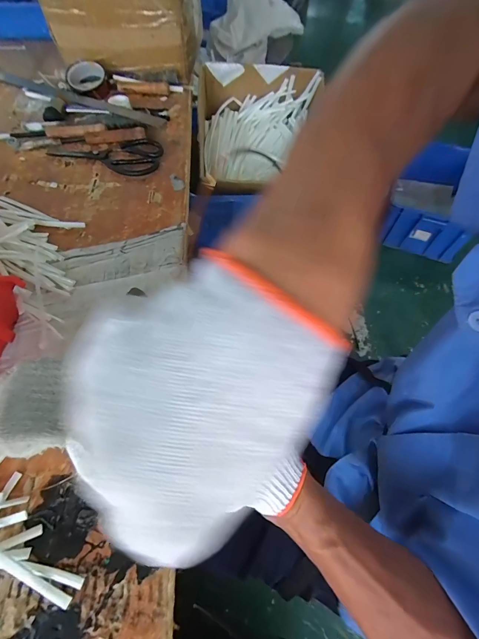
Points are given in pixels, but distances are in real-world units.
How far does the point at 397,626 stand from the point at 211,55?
2.44 meters

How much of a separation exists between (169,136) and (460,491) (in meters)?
0.79

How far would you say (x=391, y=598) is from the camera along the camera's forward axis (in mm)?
224

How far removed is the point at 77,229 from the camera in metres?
0.50

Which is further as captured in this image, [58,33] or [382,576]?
[58,33]

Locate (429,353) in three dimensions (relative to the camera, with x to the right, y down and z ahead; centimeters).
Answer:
(18.0, 3.2, 27.8)

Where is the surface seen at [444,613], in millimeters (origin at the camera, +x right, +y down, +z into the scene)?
(161, 231, 230)

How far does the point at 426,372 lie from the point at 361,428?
0.20 meters

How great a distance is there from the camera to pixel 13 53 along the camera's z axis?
905mm

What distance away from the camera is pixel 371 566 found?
0.762 feet

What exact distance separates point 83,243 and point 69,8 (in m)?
0.67

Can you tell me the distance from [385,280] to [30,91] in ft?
4.99

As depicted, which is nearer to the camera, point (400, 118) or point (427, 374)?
point (400, 118)

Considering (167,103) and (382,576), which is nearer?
(382,576)

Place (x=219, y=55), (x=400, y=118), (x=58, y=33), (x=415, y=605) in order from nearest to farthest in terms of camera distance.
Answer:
1. (x=400, y=118)
2. (x=415, y=605)
3. (x=58, y=33)
4. (x=219, y=55)

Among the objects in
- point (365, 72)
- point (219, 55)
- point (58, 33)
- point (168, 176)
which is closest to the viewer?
point (365, 72)

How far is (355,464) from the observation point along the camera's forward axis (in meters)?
0.40

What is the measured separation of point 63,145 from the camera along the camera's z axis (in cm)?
63.4

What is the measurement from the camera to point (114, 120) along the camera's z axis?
65.1cm

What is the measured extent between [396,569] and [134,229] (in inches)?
21.52

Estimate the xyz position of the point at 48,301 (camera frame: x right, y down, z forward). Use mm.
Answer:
(-278, -26, 425)

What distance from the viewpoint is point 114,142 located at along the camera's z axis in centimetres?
63.6

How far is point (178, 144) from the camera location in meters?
0.64
